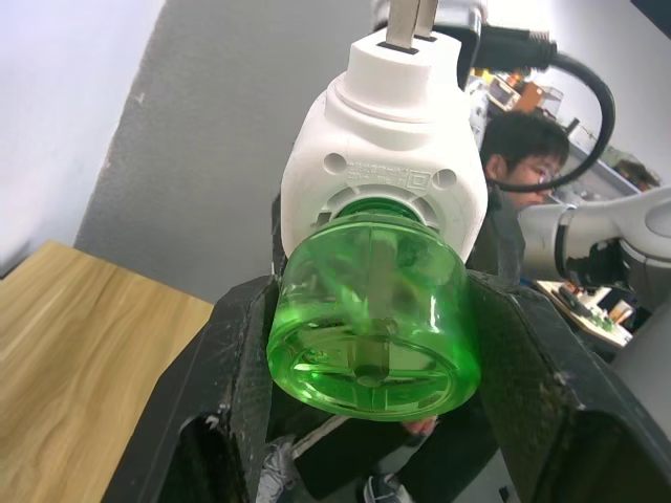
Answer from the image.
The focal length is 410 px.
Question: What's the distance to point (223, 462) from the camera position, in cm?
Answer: 6.1 cm.

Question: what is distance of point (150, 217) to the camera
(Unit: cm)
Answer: 73.9 cm.

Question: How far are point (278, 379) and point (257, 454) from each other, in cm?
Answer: 1.7 cm.

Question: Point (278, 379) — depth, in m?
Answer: 0.087 m.

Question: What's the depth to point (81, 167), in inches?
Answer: 22.2 in.

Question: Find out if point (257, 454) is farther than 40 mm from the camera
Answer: Yes.

